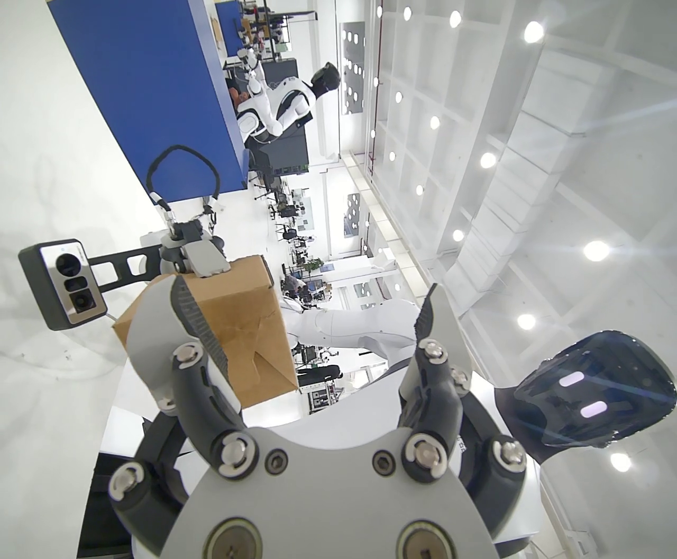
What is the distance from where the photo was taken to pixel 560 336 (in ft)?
11.20

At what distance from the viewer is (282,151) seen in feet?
14.82

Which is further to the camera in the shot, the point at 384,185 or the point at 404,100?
the point at 384,185

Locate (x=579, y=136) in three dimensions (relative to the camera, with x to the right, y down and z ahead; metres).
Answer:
(3.055, -1.830, 2.828)

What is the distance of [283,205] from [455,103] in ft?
14.15

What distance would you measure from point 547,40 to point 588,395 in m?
4.81

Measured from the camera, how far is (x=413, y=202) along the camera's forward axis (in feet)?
20.17

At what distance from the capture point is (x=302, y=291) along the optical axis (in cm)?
694.8

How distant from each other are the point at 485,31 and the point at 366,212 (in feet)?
14.41

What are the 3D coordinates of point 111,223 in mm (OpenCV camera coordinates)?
(-360, -103, 400)

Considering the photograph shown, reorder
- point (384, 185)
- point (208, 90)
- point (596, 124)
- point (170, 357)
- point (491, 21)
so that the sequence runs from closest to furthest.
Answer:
point (170, 357)
point (208, 90)
point (596, 124)
point (491, 21)
point (384, 185)

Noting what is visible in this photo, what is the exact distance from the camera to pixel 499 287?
4.51 m

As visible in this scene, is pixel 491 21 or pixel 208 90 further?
pixel 491 21

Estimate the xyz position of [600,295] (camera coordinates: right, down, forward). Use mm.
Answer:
(3298, 113, 2871)

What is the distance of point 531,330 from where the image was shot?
3962 mm

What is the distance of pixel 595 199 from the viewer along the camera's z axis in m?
2.83

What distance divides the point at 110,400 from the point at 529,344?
5.18 m

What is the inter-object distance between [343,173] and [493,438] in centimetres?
766.2

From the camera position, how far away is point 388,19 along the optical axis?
515.2 centimetres

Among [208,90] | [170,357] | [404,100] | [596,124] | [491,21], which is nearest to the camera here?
[170,357]

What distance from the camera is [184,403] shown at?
6.9 centimetres

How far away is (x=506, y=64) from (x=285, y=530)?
5226mm

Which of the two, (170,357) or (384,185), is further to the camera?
(384,185)
